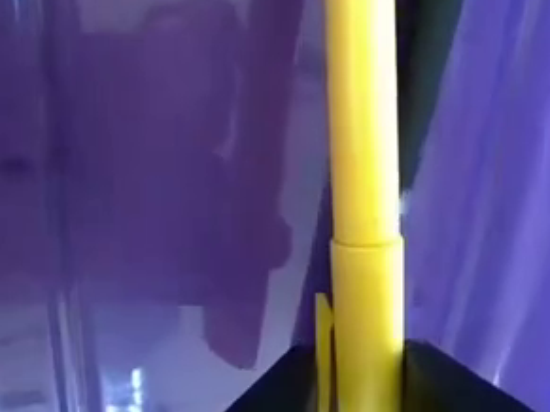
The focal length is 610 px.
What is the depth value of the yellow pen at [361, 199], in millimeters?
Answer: 90 millimeters.
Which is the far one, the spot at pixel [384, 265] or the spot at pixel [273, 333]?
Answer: The spot at pixel [273, 333].
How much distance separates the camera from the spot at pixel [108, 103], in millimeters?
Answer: 95 millimeters.
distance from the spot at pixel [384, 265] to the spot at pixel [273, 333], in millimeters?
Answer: 47 millimeters.
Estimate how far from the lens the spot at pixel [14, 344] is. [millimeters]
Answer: 101 millimeters.
